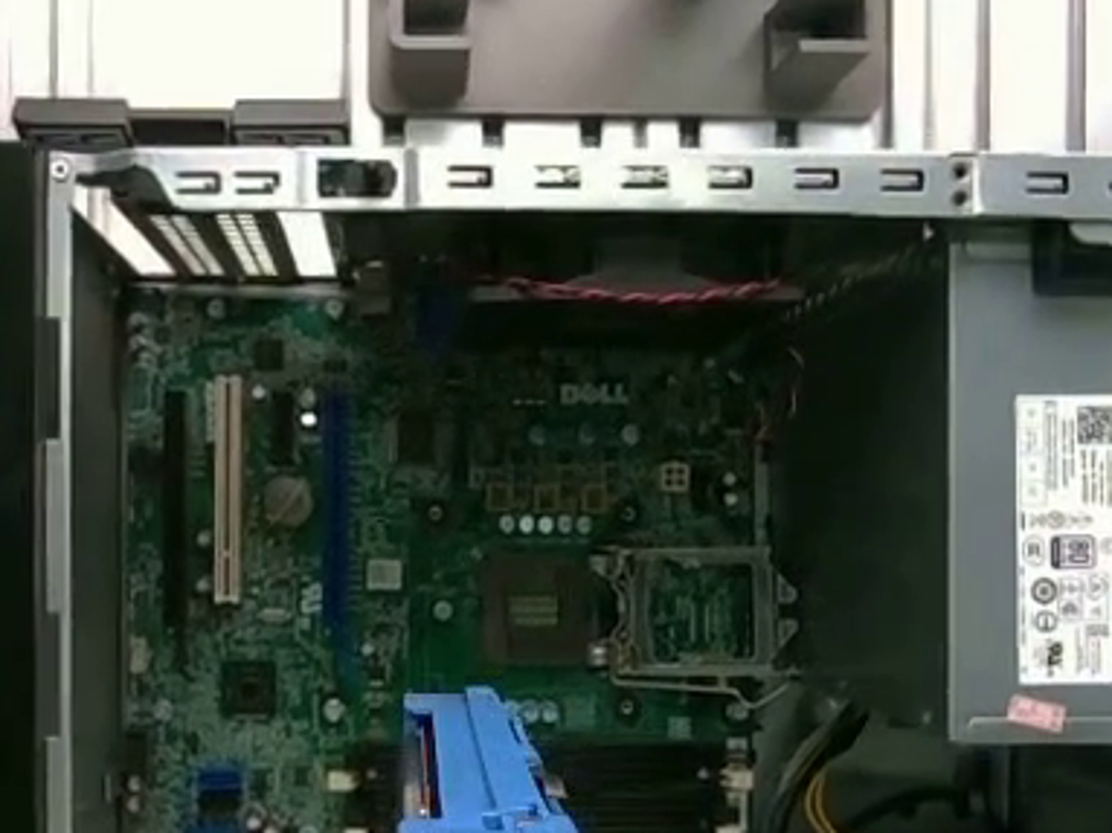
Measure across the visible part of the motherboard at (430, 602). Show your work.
Actual size ≈ 25.1 cm
Endpoints: (129, 602), (791, 602)
Size in the image = 791 − 129 = 662 px
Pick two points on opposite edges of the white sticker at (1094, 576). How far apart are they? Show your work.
Actual size ≈ 7.6 cm
Endpoints: (1094, 399), (1094, 683)
Size in the image = 683 − 399 = 284 px
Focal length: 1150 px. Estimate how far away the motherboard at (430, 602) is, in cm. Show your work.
Depth = focal length × actual size ÷ size in the image = 1150 × 25.1 ÷ 662 = 43.6 cm
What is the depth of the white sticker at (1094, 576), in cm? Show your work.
Depth = focal length × actual size ÷ size in the image = 1150 × 7.6 ÷ 284 = 30.8 cm
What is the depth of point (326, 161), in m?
0.288
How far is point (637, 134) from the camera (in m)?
0.458
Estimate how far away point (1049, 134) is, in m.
0.461
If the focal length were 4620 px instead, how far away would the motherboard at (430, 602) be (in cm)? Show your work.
Depth = focal length × actual size ÷ size in the image = 4620 × 25.1 ÷ 662 = 175.2 cm
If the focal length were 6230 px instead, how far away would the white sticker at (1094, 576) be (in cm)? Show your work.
Depth = focal length × actual size ÷ size in the image = 6230 × 7.6 ÷ 284 = 166.7 cm
